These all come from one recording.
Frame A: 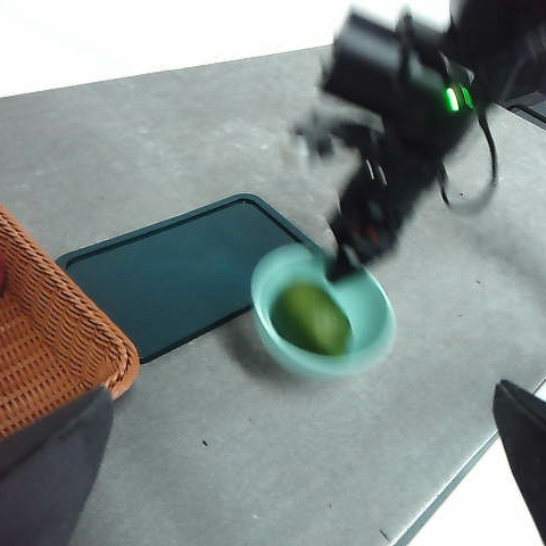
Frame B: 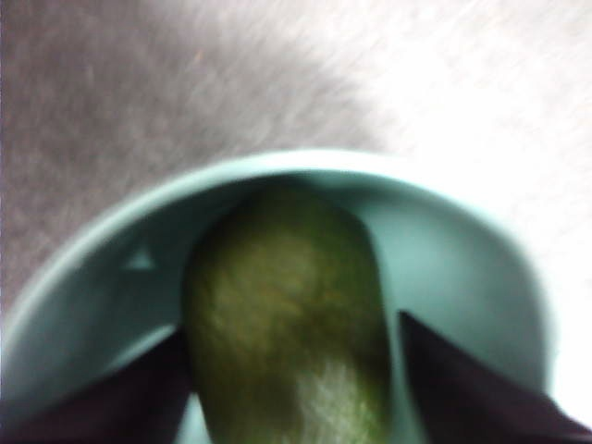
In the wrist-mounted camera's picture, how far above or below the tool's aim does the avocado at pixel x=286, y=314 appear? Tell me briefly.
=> Go 0.021 m up.
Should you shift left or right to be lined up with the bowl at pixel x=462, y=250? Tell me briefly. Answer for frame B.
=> Right, I think.
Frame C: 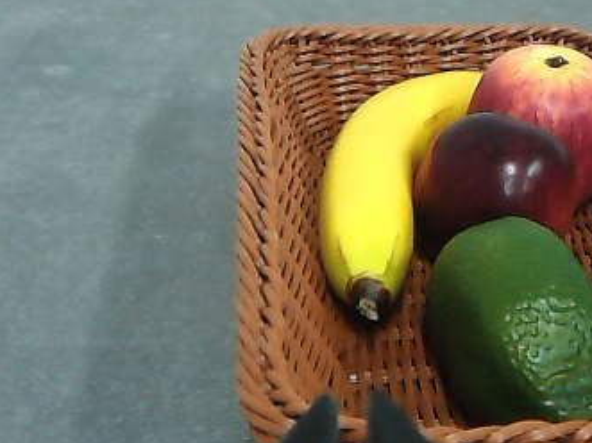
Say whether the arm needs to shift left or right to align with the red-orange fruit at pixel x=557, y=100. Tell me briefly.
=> Right, no doubt.
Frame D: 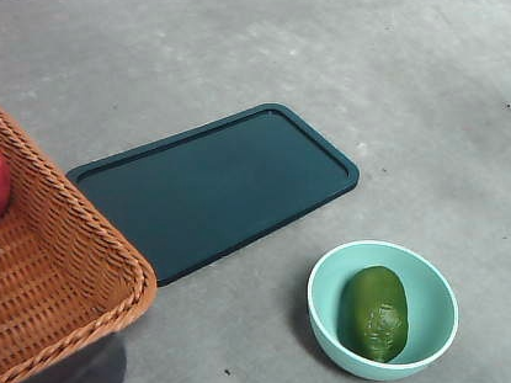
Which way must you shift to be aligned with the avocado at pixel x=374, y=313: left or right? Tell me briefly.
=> Should be right.
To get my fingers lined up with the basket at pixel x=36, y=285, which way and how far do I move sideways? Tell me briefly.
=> That's 0.238 m to the left.
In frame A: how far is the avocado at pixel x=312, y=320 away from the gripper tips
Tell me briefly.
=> 0.335 m away.
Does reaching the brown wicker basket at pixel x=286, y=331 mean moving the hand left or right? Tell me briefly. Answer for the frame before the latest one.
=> Left, judging by the image.
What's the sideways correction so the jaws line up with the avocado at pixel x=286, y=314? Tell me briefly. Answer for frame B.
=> 0.005 m to the left, roughly.
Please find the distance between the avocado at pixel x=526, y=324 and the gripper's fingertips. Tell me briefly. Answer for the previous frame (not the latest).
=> About 0.127 m from the avocado at pixel x=526, y=324.
